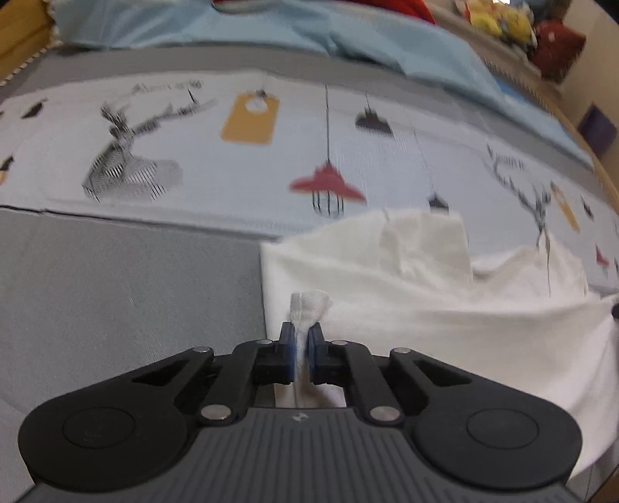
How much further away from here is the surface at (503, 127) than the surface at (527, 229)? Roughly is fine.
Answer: about 18 cm
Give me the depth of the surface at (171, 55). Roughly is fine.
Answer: about 42 cm
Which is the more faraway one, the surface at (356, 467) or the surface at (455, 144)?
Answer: the surface at (455, 144)
